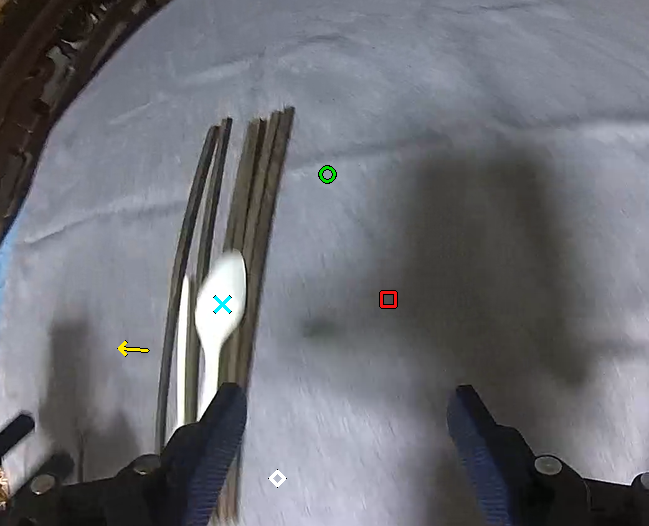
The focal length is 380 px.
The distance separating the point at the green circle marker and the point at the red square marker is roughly three inches.
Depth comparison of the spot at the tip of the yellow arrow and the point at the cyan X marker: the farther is the spot at the tip of the yellow arrow.
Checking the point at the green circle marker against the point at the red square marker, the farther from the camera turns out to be the point at the green circle marker.
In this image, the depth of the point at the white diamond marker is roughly six inches.
